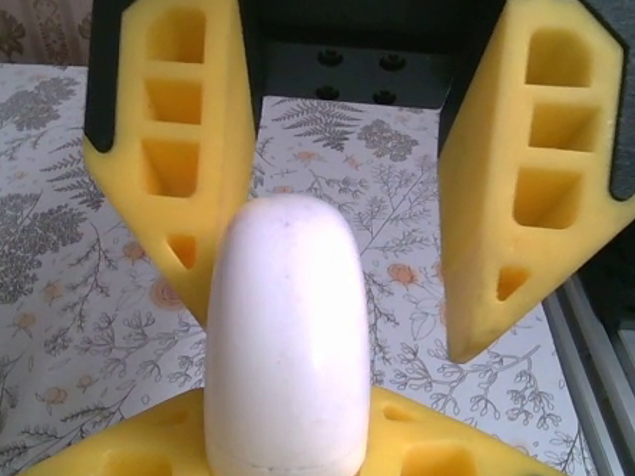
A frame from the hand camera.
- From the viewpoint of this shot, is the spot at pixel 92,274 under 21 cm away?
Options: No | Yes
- No
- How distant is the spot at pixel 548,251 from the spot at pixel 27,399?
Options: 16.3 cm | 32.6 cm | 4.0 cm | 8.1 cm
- 32.6 cm
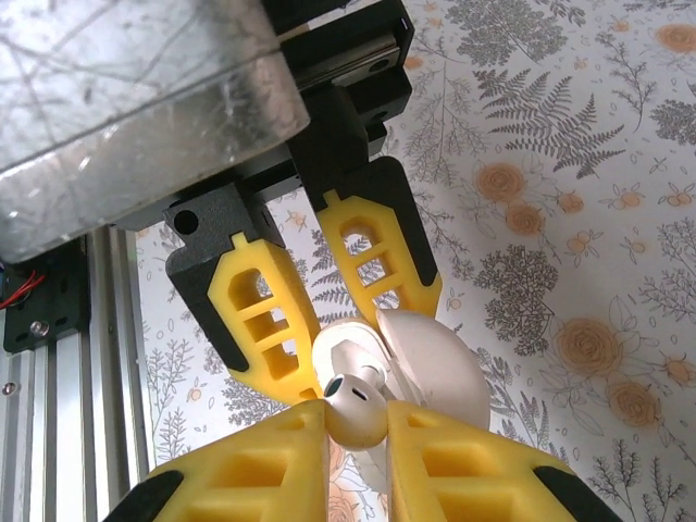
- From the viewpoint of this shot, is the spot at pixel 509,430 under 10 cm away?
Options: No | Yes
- No
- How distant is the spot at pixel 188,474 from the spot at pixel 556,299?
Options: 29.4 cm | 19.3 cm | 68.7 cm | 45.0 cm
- 29.4 cm
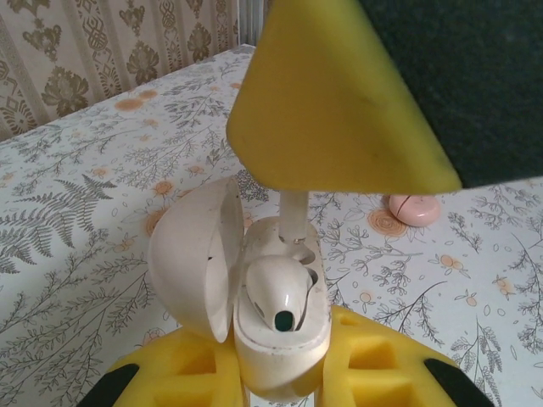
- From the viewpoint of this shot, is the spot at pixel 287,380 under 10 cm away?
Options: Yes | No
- Yes
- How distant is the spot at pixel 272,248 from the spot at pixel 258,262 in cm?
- 1.3 cm
